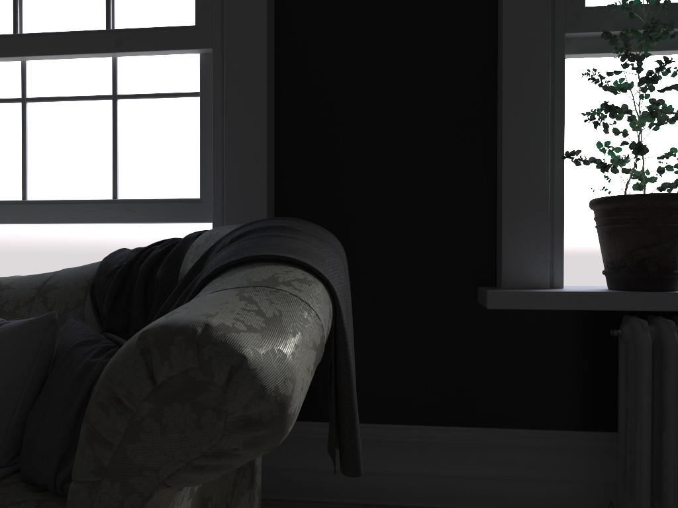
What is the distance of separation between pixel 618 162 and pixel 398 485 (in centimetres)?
153

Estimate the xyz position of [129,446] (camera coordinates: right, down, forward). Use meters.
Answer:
(-0.30, 0.26, 0.85)

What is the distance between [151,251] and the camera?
190cm

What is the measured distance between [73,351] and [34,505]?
0.40m

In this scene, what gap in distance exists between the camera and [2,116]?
2.64 m

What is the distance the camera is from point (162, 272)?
5.71 ft

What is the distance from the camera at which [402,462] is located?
2.45 m

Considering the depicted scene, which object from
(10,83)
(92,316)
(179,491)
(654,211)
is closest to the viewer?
(179,491)

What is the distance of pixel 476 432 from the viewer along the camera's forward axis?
2.43m

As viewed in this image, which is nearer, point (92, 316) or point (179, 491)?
point (179, 491)

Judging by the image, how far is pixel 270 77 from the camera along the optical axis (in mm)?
2439

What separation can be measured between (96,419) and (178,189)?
1806mm

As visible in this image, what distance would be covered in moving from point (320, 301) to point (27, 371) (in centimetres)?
95

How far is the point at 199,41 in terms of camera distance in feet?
8.02

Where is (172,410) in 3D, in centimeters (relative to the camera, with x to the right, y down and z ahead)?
(-24, 21, 84)

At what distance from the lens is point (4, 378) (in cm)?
153

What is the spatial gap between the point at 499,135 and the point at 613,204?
0.51 m

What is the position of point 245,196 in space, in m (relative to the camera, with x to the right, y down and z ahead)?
(-0.38, -0.28, 2.40)

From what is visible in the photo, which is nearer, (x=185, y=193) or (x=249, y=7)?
(x=249, y=7)

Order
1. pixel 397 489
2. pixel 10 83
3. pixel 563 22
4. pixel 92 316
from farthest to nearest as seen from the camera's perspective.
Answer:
pixel 10 83 > pixel 397 489 > pixel 563 22 > pixel 92 316

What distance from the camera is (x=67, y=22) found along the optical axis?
100.0 inches

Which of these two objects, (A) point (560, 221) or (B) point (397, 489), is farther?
(B) point (397, 489)

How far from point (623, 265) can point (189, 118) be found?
1.84 metres
